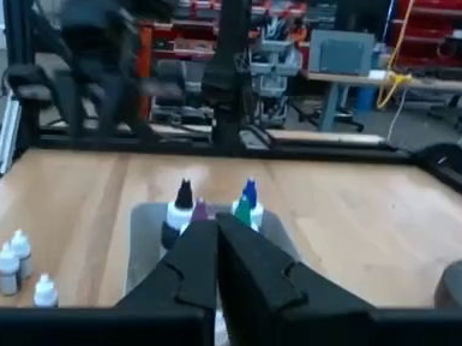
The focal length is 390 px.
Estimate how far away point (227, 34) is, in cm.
64.2
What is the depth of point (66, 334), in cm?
3.6
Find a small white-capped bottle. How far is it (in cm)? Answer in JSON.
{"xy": [19, 243], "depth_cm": 36.4}
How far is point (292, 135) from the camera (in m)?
0.837
